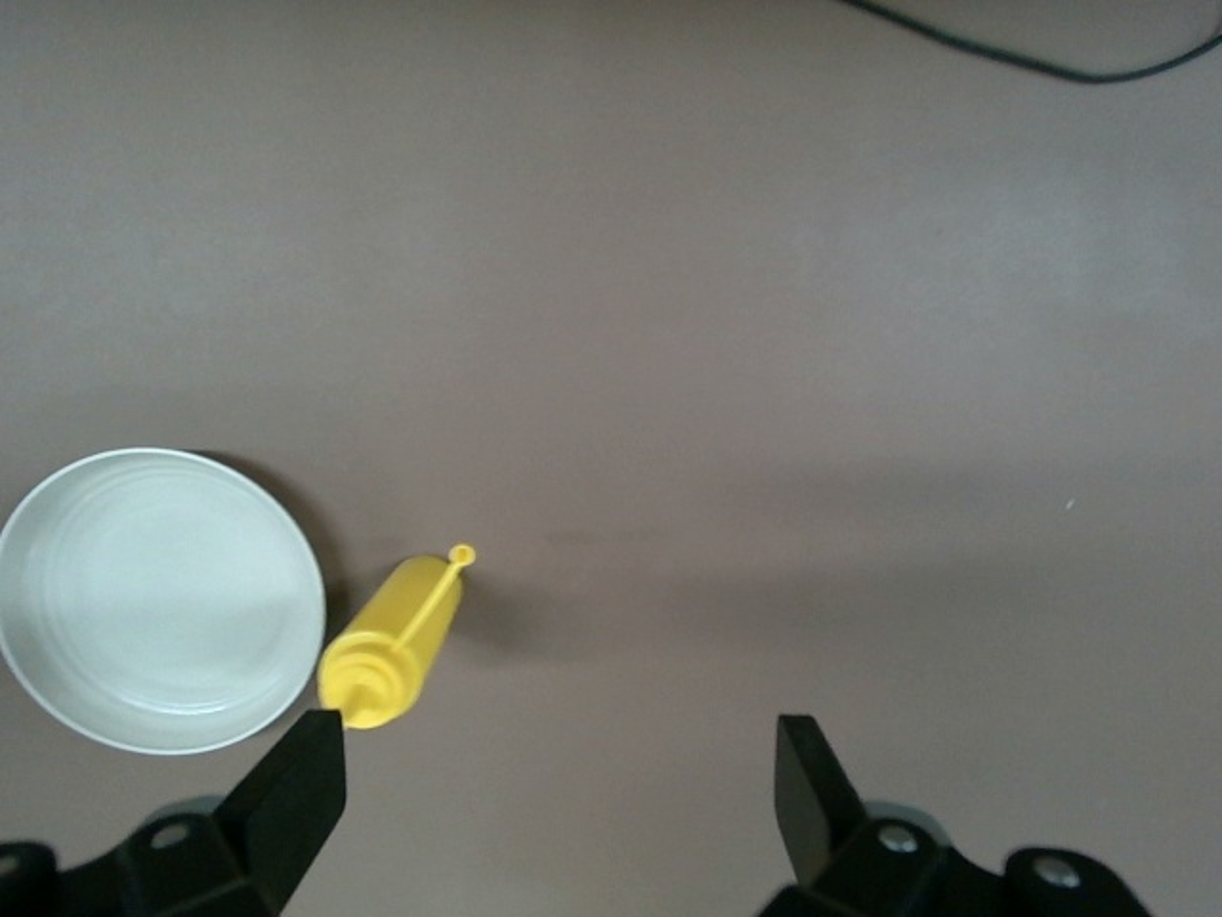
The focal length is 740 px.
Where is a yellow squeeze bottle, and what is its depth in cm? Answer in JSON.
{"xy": [375, 667], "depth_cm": 33.8}
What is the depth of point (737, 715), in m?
0.511
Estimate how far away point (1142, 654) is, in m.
0.522
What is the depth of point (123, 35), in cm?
42.1
